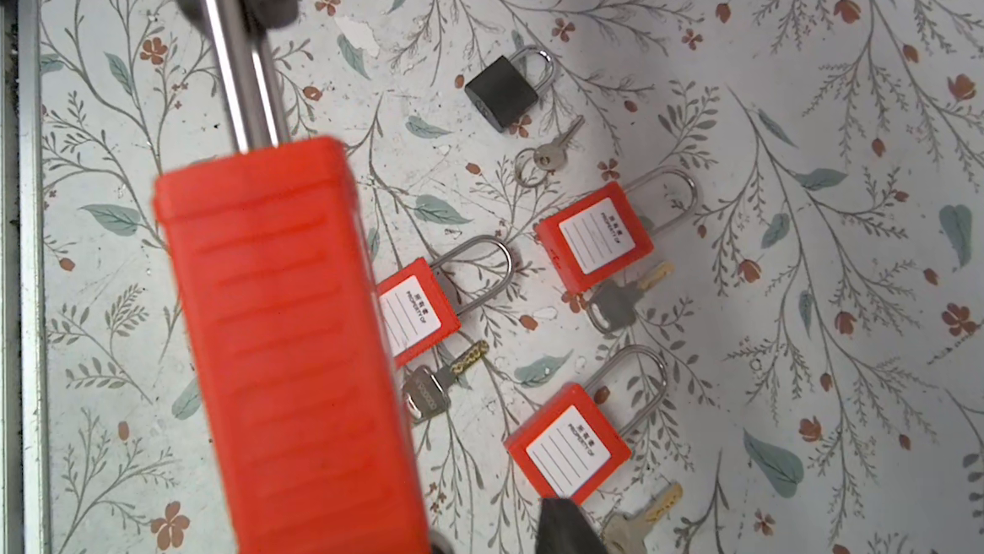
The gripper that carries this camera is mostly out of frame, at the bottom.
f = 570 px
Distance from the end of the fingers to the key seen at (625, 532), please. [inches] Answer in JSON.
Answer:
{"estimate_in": 8.8}
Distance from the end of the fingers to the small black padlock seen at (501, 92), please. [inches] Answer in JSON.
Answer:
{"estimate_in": 9.7}
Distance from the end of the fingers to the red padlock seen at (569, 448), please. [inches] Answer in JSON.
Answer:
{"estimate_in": 7.5}
